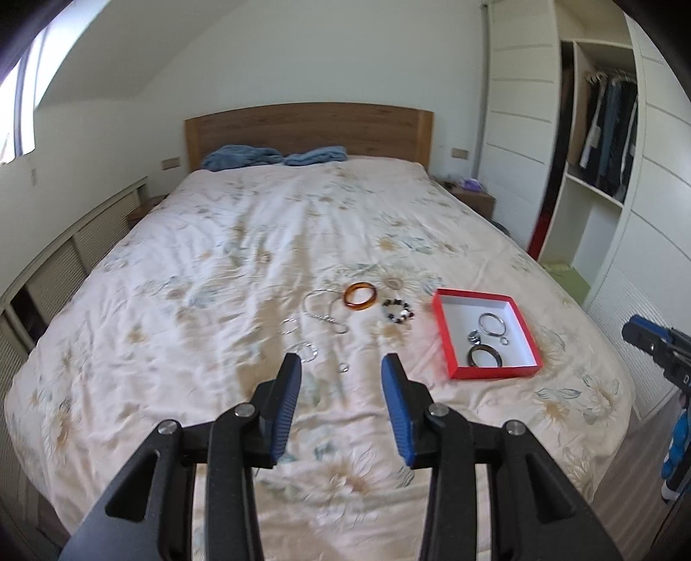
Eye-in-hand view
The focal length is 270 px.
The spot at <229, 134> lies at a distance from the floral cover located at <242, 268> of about 148.8 centimetres.
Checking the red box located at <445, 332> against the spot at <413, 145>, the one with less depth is the red box located at <445, 332>.
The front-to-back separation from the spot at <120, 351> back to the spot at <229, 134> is 114.2 centimetres.
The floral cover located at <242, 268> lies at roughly 65.3 centimetres from the camera.
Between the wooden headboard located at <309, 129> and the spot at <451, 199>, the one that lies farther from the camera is the wooden headboard located at <309, 129>.
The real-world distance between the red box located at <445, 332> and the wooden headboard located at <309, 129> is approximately 172.8 centimetres.
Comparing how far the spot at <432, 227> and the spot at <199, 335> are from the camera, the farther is the spot at <432, 227>.
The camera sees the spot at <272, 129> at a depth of 157.4 centimetres.
